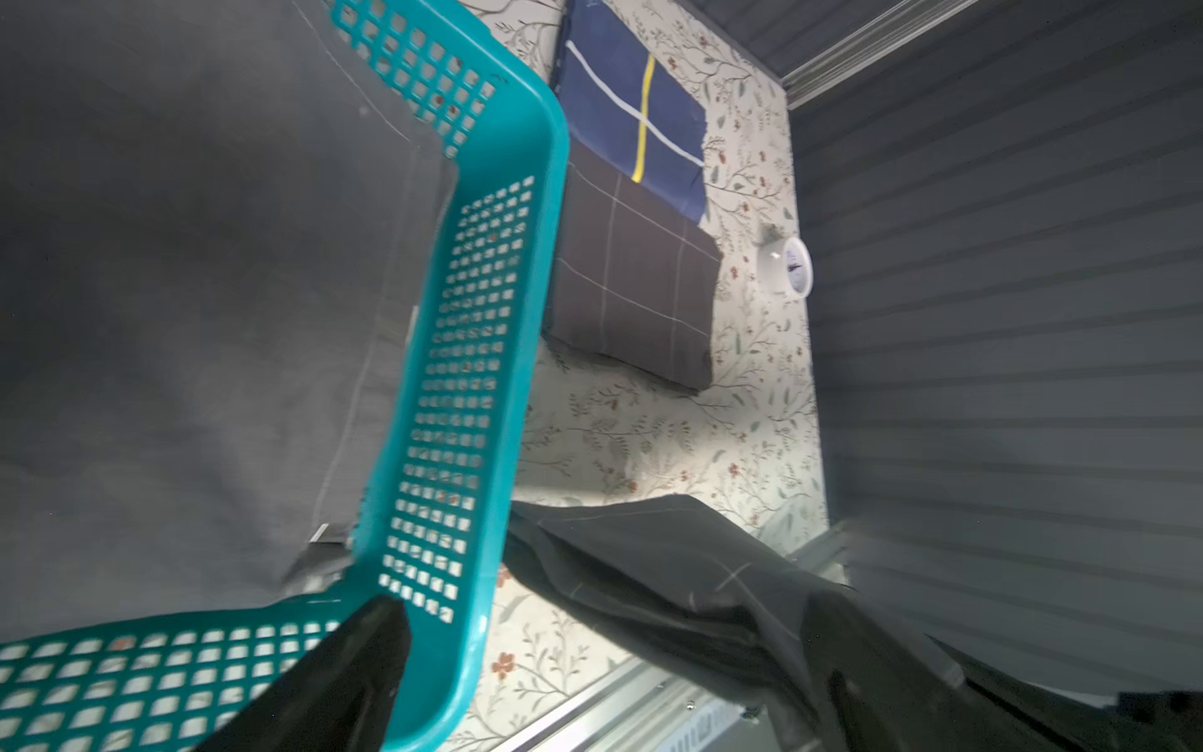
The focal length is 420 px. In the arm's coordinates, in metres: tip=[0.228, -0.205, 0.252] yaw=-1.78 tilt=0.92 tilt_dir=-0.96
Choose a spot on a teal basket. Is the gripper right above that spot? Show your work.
Teal basket: pixel (131, 685)
Going straight down, the gripper lands at: (360, 507)
Error right in the image ≈ -0.088 m
Error up in the image ≈ -0.054 m
Image right, in the arm's axes = (cos(yaw), sin(yaw)) = (cos(-1.78), sin(-1.78)) = (-0.208, -0.978)
Image up, in the arm's axes = (-sin(yaw), cos(yaw)) = (0.978, -0.208)
Move = error right × image right + error up × image up = -0.088 × (-0.208, -0.978) + (-0.054) × (0.978, -0.208) = (-0.035, 0.097) m
Goal = tip + move = (0.228, -0.205) + (-0.035, 0.097) = (0.193, -0.108) m
Length of the move = √((-0.035)² + 0.097²) = 0.103 m
Lined up (within 0.02 m)? 0.103 ≥ 0.02, so no
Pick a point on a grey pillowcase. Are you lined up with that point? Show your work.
Grey pillowcase: pixel (227, 186)
Going straight down, the gripper lands at: (360, 507)
Error right in the image ≈ -0.077 m
Error up in the image ≈ 0.134 m
Image right, in the arm's axes = (cos(yaw), sin(yaw)) = (cos(-1.78), sin(-1.78)) = (-0.208, -0.978)
Image up, in the arm's axes = (-sin(yaw), cos(yaw)) = (0.978, -0.208)
Move = error right × image right + error up × image up = -0.077 × (-0.208, -0.978) + 0.134 × (0.978, -0.208) = (0.147, 0.047) m
Goal = tip + move = (0.228, -0.205) + (0.147, 0.047) = (0.375, -0.158) m
Length of the move = √(0.147² + 0.047²) = 0.154 m
Lined up (within 0.02 m)? 0.154 ≥ 0.02, so no
